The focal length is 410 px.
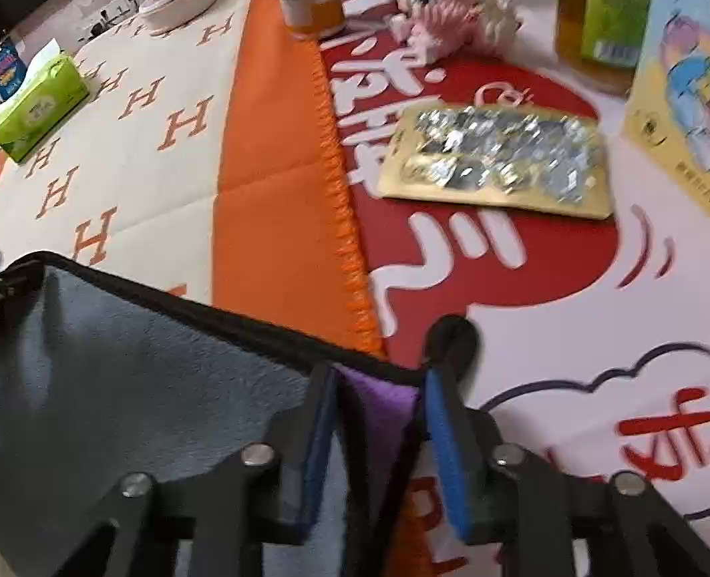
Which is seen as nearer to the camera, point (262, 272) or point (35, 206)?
point (262, 272)

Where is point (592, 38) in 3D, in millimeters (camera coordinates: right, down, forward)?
(139, -148, 178)

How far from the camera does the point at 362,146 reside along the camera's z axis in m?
0.220

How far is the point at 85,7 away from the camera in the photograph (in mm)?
1289

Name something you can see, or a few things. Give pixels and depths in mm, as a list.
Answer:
- foil blister pack (499,159): 187 mm
- pink toy (446,5): 208 mm

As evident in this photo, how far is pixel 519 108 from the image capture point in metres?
0.199

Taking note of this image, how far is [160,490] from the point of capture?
2.94 inches

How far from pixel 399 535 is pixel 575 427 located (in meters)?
0.076

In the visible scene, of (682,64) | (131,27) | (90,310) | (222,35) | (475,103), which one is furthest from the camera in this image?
(131,27)

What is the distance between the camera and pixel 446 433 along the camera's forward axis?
3.64 inches

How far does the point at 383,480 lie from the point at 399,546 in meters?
0.028

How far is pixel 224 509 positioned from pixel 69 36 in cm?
233.6

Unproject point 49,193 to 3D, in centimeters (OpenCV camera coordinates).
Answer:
(-28.7, -8.3, 29.4)

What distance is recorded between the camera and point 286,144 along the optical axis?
234 mm

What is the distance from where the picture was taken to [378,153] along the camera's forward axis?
0.704 ft

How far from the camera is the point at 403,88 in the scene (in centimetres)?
23.9

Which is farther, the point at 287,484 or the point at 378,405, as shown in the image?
the point at 378,405

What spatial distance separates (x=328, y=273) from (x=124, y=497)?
0.438 ft
